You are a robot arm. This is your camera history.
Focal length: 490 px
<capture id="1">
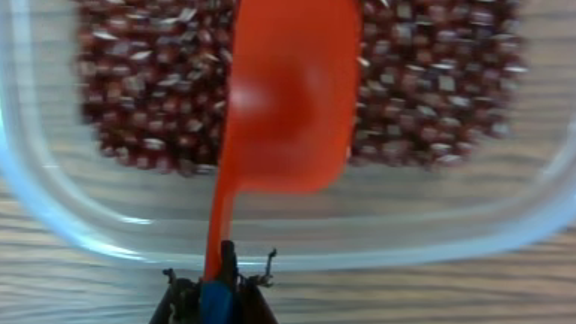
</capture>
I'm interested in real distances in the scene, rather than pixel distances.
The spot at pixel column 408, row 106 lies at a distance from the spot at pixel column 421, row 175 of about 2.1 inches.
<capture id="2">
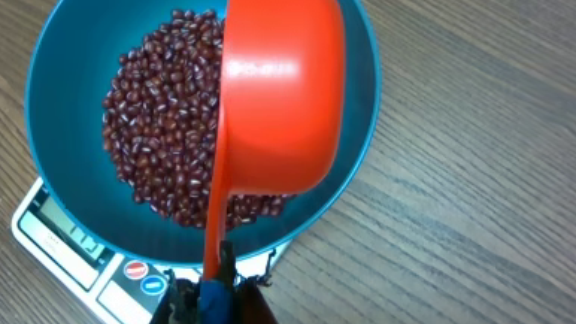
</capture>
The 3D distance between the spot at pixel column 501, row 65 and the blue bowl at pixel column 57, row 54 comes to 10.4 inches.
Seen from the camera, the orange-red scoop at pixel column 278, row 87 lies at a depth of 3.7 inches.
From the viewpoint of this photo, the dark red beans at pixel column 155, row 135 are 10.4 inches away.
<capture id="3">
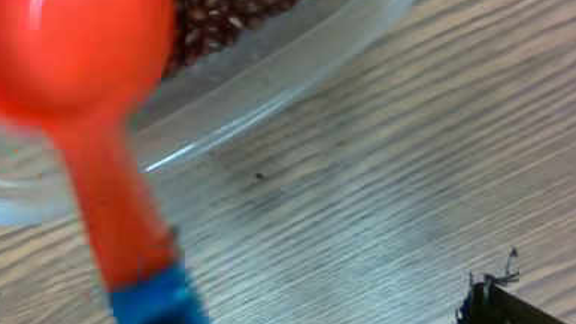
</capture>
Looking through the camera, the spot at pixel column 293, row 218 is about 8.4 inches away.
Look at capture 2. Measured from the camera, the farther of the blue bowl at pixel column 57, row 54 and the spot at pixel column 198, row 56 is the spot at pixel column 198, row 56.
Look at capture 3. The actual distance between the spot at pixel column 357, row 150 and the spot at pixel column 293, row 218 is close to 1.6 inches.
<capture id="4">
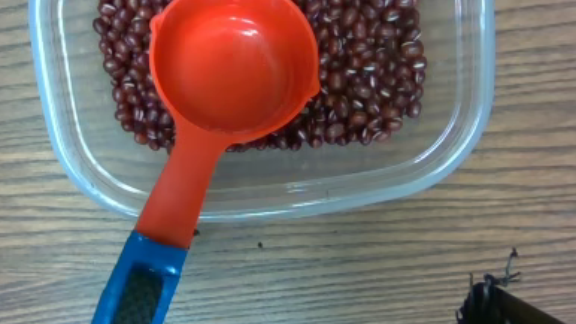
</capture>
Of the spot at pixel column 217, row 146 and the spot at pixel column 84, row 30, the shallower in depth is the spot at pixel column 217, row 146.
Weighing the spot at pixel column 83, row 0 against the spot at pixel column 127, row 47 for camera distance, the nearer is the spot at pixel column 83, row 0.
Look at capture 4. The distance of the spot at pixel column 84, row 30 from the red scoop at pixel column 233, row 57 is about 2.8 inches.
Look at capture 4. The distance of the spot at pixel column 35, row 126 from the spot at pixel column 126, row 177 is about 2.1 inches.
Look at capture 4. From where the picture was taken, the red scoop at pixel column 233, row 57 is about 7.3 inches away.
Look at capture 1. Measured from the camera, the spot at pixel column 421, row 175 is 8.0 inches away.
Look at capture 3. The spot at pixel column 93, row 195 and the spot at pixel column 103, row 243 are 0.5 inches apart.
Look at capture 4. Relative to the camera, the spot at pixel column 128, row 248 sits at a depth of 6.5 inches.
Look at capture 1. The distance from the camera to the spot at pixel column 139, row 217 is 7.5 inches.
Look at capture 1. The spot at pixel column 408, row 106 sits 6.2 inches from the camera.
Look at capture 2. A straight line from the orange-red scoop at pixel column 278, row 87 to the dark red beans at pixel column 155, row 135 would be 7.3 inches long.
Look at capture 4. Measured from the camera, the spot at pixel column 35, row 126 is 9.1 inches away.
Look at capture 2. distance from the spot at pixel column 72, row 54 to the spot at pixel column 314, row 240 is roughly 7.0 inches
